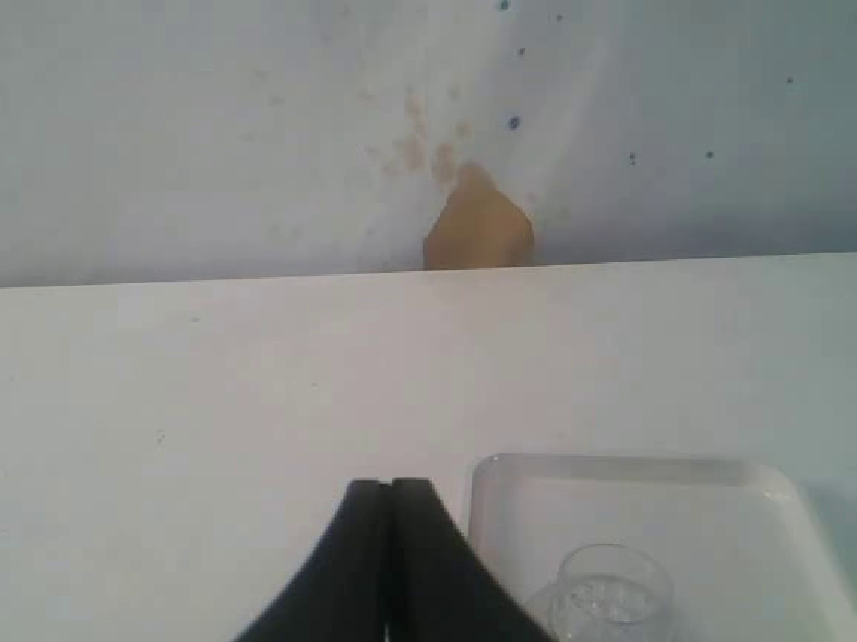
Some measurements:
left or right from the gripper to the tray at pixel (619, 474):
right
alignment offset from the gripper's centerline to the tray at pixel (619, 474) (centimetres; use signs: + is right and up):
[13.8, -15.8]
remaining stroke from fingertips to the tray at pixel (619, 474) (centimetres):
26.7
